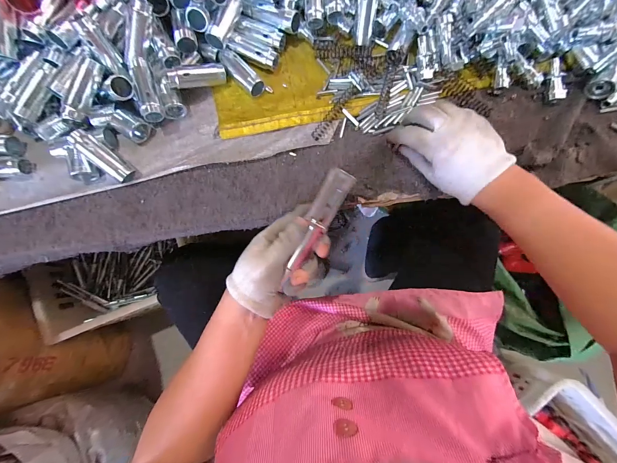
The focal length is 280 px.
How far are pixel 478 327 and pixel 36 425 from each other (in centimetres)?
92.4

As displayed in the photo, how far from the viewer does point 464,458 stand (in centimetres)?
17.1

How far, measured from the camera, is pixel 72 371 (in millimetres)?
707

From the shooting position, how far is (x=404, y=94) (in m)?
0.36

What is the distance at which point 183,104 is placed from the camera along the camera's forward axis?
35.4 cm

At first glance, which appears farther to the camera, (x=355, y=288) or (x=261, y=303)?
(x=355, y=288)

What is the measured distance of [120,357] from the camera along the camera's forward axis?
0.83 metres

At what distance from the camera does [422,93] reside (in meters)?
0.36

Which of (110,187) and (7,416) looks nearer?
(110,187)

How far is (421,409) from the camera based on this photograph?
8.04 inches

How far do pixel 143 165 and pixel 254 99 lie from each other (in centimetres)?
16.7

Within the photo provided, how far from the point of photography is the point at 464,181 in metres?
0.28

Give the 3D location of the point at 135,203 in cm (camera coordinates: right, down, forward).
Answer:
(-21.5, -3.6, 34.6)

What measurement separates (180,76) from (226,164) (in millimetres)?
114

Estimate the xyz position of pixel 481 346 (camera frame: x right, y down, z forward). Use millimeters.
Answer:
(287, 191, 461)

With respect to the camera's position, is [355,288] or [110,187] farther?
[355,288]

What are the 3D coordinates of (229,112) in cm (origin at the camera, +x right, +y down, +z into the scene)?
(-10.3, -15.4, 36.0)

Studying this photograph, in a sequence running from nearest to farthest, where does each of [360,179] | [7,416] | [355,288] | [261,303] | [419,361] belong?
[419,361] < [261,303] < [360,179] < [7,416] < [355,288]

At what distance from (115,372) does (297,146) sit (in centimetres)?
89.3

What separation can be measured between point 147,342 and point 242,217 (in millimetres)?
802

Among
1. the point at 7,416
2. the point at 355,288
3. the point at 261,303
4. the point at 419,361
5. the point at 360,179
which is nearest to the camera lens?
the point at 419,361

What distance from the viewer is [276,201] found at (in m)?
0.34

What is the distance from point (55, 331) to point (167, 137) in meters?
0.59
